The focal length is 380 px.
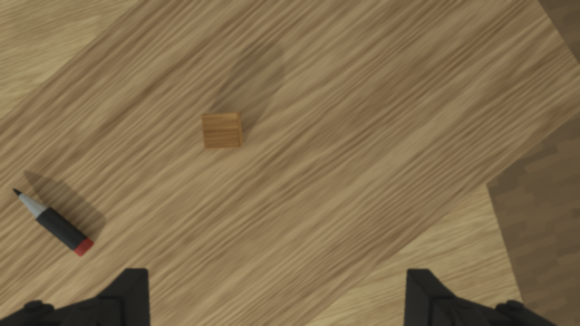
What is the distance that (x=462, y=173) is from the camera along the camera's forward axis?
41.4 cm

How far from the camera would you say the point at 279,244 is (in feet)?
1.361

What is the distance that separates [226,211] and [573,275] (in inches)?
56.52

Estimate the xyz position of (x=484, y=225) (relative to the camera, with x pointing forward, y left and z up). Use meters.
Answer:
(0.425, -0.219, -0.070)

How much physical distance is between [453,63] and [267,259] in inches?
11.39

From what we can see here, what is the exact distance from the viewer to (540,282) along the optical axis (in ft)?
4.308

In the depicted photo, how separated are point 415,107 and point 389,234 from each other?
142mm

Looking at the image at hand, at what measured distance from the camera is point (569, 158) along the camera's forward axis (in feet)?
4.119

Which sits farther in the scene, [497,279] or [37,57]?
[497,279]

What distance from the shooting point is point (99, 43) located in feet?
1.235

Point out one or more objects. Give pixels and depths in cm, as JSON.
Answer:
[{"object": "block", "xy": [222, 130], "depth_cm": 36.1}, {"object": "marker", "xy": [57, 225], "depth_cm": 38.2}]

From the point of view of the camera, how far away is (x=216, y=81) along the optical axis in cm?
38.7

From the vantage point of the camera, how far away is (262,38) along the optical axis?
384mm

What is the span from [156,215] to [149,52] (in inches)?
6.71

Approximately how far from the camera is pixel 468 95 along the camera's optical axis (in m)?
0.403

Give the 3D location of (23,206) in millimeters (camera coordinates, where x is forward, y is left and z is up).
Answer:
(395, 280, -45)
